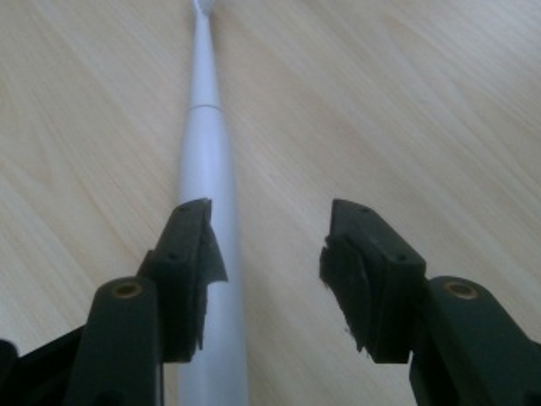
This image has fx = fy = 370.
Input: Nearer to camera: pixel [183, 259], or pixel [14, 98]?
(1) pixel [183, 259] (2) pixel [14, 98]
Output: (1) pixel [183, 259]
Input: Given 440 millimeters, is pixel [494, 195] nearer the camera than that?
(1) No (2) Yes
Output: (2) Yes
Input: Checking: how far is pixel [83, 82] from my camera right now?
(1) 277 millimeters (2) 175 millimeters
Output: (2) 175 millimeters
